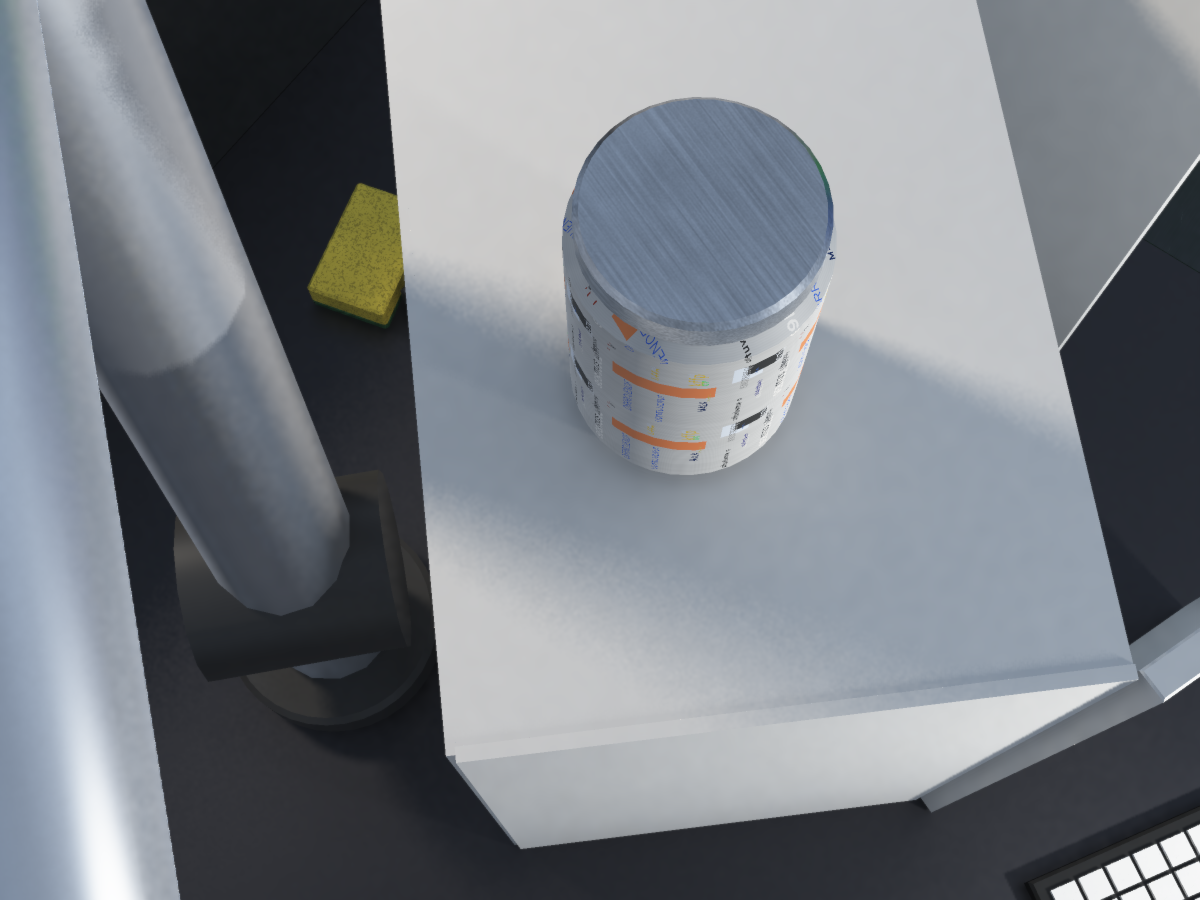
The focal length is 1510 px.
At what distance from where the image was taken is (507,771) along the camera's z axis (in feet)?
1.93

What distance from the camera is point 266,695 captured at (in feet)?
3.11

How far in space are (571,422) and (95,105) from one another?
209 millimetres

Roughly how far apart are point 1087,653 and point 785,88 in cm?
26.2

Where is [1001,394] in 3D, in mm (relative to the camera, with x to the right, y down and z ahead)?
(158, -22, 593)

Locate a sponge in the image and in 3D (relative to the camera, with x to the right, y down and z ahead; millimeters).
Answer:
[363, 260], at (-165, -132, 1055)

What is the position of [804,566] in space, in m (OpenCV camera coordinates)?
(0.077, 0.044, 0.571)

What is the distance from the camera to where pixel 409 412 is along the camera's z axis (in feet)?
3.43

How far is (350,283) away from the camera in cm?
104.9

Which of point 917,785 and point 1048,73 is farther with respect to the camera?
point 917,785

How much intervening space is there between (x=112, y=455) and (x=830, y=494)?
62.3 cm

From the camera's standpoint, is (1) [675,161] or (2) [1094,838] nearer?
(1) [675,161]

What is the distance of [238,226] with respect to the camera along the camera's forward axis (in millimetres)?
1093

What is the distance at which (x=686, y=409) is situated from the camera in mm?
509

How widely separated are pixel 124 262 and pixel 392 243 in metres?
0.52

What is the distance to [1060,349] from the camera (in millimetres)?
1035

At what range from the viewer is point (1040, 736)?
2.277 feet

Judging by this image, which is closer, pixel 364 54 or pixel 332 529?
pixel 332 529
